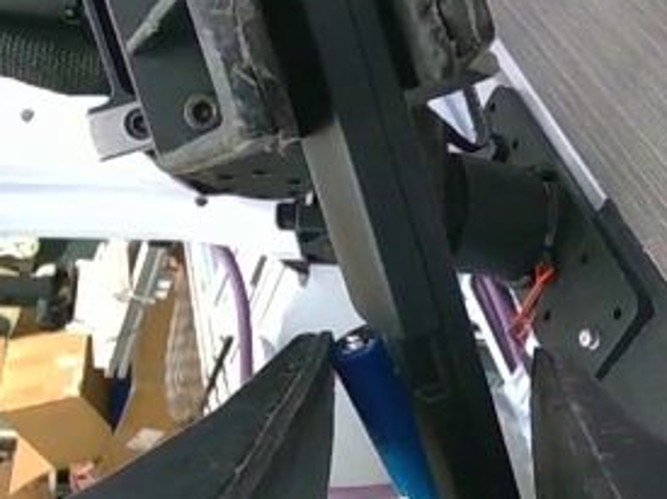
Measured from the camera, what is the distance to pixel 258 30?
0.104 metres

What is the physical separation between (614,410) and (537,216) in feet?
1.251

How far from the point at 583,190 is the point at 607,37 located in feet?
0.266

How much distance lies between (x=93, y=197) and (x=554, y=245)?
22.7cm

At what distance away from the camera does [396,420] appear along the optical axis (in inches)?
5.15

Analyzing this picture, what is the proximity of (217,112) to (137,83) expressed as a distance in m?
0.016

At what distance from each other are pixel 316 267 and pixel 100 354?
28.79 inches

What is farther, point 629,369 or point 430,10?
point 629,369

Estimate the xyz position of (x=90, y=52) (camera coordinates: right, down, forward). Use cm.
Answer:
(-6.5, -5.4, 26.6)

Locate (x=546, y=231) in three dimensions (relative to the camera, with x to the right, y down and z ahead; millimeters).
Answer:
(111, -9, 482)

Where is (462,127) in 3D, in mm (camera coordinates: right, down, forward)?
(80, -76, 583)

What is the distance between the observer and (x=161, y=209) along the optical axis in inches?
16.96

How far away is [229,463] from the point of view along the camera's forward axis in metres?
0.093

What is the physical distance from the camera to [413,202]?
11.3 centimetres

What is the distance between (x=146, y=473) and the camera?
9.2 centimetres

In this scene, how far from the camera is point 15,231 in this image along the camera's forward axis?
1.452 ft

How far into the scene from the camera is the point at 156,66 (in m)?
0.172

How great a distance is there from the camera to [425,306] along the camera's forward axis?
0.116 metres

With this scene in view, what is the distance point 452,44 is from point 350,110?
1.4cm
